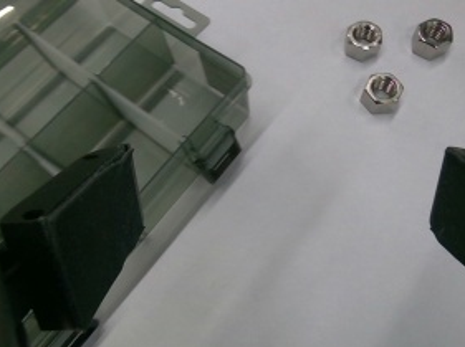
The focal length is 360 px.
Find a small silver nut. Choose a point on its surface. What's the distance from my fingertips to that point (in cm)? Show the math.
Where the fingertips would meet: at (282, 182), depth ≈ 10.8 cm
Small silver nut: at (432, 37), depth ≈ 22.2 cm
Forward = object depth - fingertip depth = 22.2 - 10.8 = 11.4 cm
Right of the fingertips ≈ 9.9 cm
Down from the fingertips ≈ -9.6 cm
Straight-line distance = √(forward² + right² + down²) = √(11.4² + 9.9² + (-9.6)²) = 17.9 cm
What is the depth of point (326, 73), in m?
0.227
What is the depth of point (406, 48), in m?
0.230
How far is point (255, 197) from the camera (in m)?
0.203
